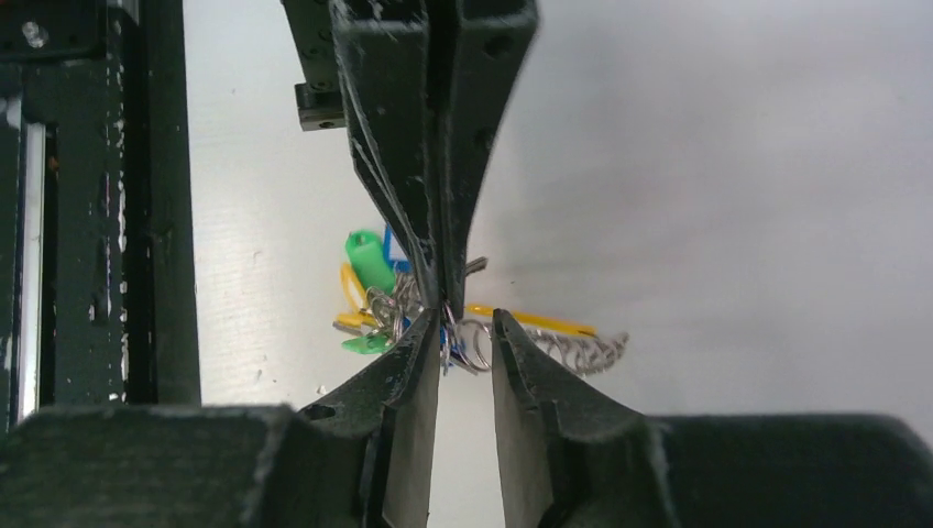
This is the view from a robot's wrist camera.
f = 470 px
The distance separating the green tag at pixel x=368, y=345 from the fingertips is 15.8 cm.
